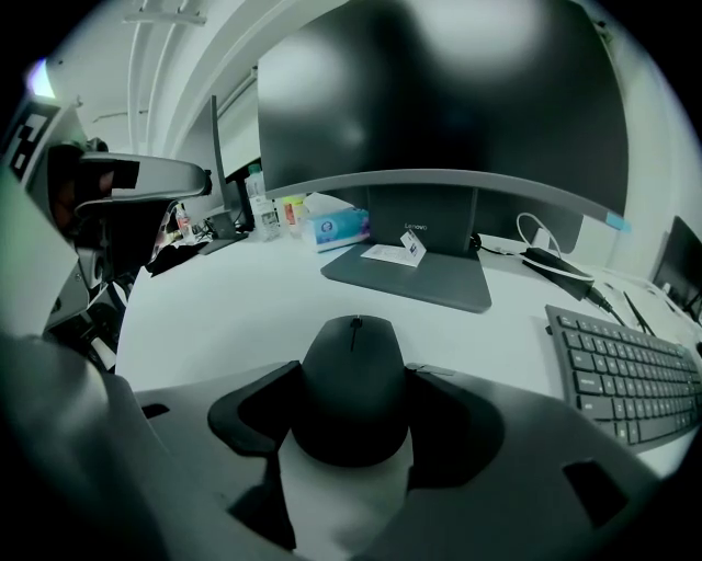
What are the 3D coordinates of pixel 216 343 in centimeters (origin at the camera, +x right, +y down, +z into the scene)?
(-14.2, 6.6, 13.9)

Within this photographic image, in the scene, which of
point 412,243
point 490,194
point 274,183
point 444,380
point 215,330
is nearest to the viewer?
point 444,380

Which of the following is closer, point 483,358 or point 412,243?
point 483,358

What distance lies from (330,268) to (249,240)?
0.43 metres

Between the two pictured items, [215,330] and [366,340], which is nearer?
[366,340]

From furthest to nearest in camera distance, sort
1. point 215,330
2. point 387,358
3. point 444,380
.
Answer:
point 215,330 → point 387,358 → point 444,380

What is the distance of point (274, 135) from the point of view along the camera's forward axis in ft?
0.70

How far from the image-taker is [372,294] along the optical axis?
192 mm

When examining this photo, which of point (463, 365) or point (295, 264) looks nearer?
point (463, 365)

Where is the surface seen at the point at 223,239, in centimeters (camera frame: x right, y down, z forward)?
(-52.6, -16.9, 56.8)

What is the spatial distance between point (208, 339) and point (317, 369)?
0.15 meters

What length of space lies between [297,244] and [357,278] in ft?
0.79

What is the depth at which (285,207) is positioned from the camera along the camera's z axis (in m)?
0.40

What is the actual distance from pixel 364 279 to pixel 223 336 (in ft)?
0.58

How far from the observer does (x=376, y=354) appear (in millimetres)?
101

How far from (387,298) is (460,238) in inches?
6.12

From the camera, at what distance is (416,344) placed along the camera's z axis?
4.98 inches

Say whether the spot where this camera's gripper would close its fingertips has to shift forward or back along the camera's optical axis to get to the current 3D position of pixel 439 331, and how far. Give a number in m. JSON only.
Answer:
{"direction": "forward", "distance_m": 0.028}

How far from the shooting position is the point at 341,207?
1.160ft

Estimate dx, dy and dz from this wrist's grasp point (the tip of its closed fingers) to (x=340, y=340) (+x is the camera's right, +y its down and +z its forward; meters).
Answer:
(-0.001, -0.013, 0.002)

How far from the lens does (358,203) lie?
0.34 meters

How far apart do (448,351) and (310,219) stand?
0.973ft

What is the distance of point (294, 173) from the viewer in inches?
9.10

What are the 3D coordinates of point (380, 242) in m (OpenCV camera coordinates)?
(0.051, -0.070, 0.298)

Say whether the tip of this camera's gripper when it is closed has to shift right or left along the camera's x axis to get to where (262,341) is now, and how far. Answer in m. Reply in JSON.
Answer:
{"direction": "left", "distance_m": 0.078}

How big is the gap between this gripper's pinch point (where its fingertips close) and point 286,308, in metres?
0.10

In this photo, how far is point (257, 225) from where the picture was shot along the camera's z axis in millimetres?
428
